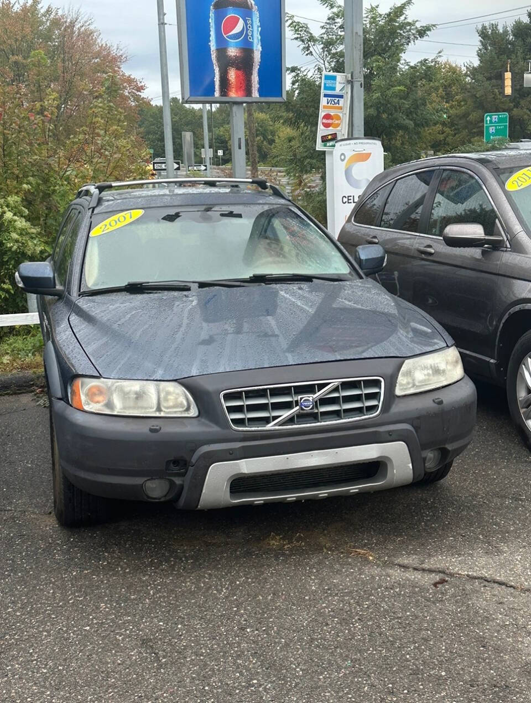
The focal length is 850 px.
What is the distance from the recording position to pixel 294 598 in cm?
330

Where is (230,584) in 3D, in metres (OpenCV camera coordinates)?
(-0.14, 0.94, 3.43)

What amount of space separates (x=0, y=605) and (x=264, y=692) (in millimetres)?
1217

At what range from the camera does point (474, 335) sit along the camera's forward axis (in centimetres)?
536

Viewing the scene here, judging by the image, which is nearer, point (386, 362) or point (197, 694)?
point (197, 694)

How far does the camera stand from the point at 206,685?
275 cm

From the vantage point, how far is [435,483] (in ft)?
14.7

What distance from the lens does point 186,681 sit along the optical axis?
277cm

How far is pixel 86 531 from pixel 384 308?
1.78m

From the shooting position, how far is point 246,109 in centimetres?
4966

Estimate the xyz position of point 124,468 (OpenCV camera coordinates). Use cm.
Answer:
(-57, 47, 341)

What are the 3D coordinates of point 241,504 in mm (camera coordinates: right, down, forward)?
(-100, 632, 3516)

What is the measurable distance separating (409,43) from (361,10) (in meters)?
14.2

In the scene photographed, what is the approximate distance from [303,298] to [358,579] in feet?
4.74

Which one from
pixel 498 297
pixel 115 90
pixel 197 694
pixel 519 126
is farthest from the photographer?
pixel 519 126

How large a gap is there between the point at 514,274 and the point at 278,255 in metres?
1.41

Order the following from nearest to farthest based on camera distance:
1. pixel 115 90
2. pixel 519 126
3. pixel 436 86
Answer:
pixel 115 90 → pixel 436 86 → pixel 519 126

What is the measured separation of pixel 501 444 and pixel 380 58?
20.1 m

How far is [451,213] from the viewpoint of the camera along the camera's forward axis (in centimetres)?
581

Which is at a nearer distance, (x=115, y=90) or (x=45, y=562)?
(x=45, y=562)

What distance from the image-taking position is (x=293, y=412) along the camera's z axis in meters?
3.41

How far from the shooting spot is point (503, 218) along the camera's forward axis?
17.1 feet

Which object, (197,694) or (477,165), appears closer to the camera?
(197,694)
